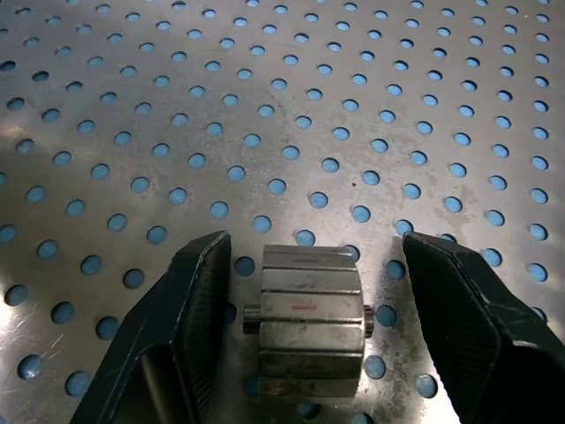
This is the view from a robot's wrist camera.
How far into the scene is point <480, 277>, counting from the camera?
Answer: 7.1 centimetres
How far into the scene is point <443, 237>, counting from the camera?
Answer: 11.6 centimetres
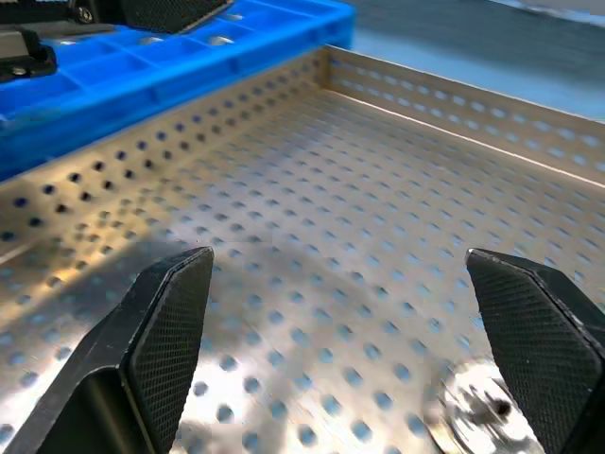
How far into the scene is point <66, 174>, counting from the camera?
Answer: 21.7 centimetres
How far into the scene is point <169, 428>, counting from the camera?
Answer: 7.0 centimetres
